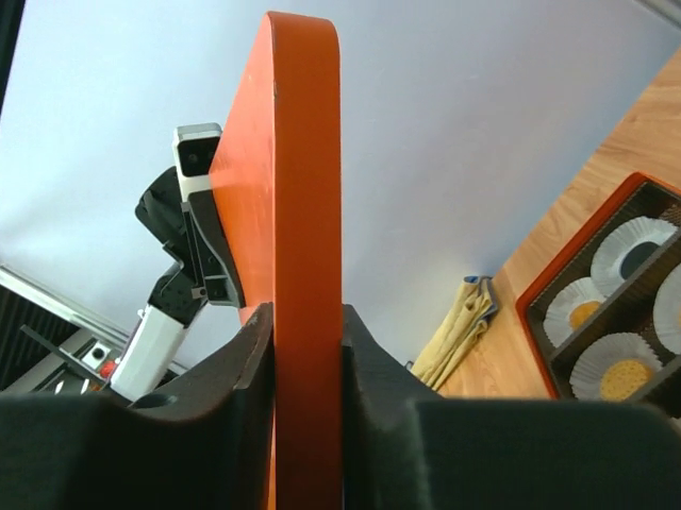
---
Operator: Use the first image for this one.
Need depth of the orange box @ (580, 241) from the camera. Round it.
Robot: 0.51 m
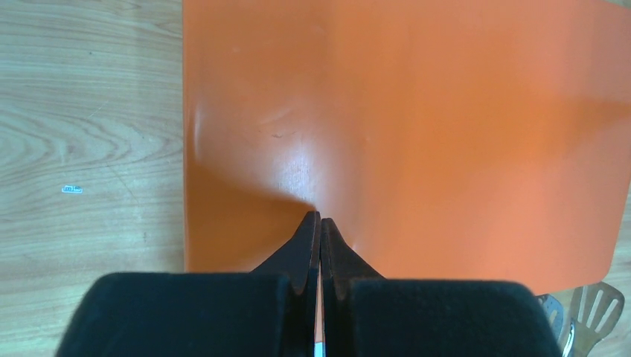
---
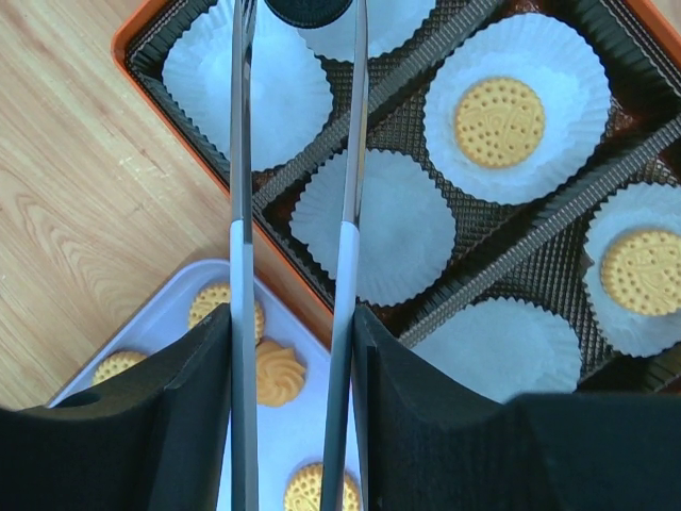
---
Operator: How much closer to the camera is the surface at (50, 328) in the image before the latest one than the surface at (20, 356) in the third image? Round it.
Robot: 0.12 m
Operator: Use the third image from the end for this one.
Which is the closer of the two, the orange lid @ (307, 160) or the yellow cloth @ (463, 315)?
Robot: the orange lid
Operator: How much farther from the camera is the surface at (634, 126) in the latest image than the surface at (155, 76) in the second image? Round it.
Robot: 0.07 m
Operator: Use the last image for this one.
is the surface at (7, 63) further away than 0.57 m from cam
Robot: no
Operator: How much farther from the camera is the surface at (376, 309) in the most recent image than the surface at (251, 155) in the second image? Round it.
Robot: 0.13 m
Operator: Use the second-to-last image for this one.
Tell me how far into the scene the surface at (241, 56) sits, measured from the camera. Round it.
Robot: 0.13 m
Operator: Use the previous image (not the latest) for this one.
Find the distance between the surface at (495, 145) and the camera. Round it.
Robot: 0.19 m
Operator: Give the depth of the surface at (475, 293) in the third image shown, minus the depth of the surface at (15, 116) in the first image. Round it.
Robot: -0.58 m
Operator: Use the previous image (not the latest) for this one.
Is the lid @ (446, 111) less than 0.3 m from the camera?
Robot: yes
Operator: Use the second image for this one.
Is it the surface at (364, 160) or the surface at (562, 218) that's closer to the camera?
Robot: the surface at (364, 160)
